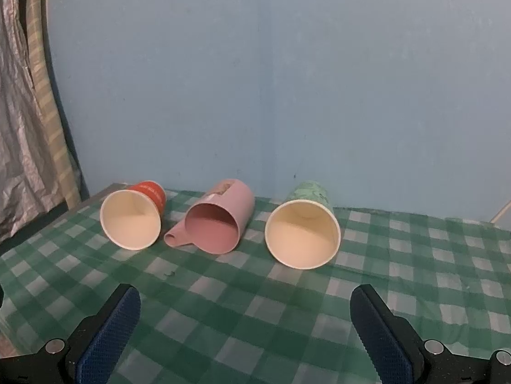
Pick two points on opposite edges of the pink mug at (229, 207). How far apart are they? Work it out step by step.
Physical size ≈ 10.7 cm
Edge pixels: (196, 245), (248, 187)
Apparent size = √((248 - 196)² + (245 - 187)²) = 78 px
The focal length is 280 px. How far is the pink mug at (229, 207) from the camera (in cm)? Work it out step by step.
Distance from the camera = focal length × physical size / apparent size = 280 × 10.7 / 78 = 38.4 cm
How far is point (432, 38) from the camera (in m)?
0.29
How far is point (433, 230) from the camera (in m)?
0.38
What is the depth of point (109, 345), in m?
0.08
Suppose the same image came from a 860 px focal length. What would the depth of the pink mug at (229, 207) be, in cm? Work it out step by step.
Distance from the camera = focal length × physical size / apparent size = 860 × 10.7 / 78 = 118.0 cm
